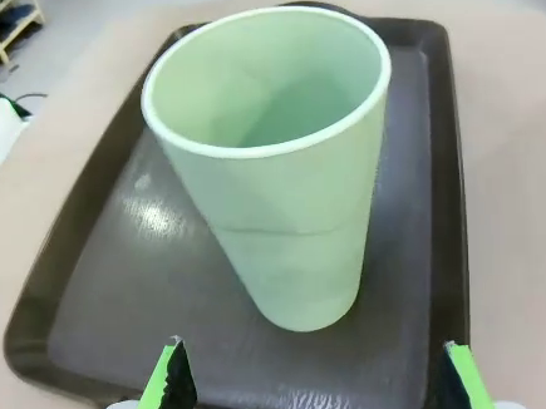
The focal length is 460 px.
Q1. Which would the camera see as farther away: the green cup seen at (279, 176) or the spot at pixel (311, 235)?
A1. spot at pixel (311, 235)

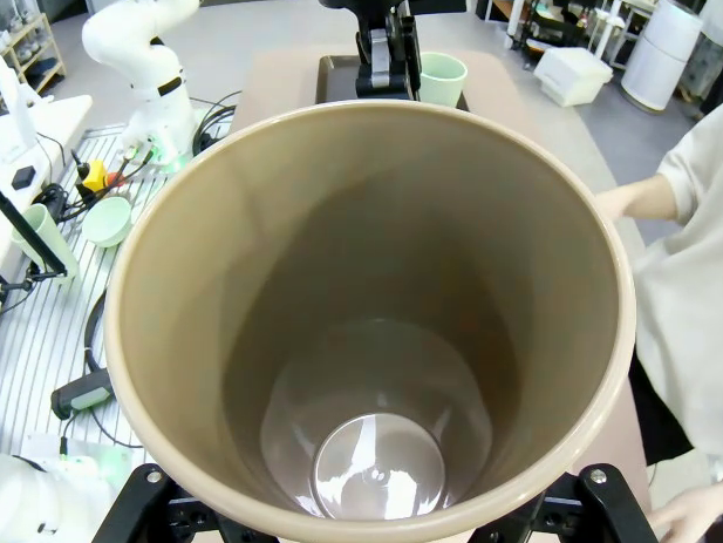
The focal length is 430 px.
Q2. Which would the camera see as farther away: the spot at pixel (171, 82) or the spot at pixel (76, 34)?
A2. spot at pixel (76, 34)

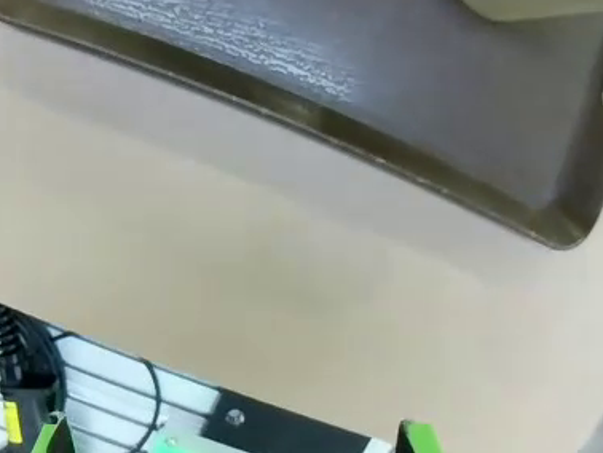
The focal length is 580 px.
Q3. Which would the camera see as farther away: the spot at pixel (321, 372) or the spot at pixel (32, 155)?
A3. spot at pixel (321, 372)

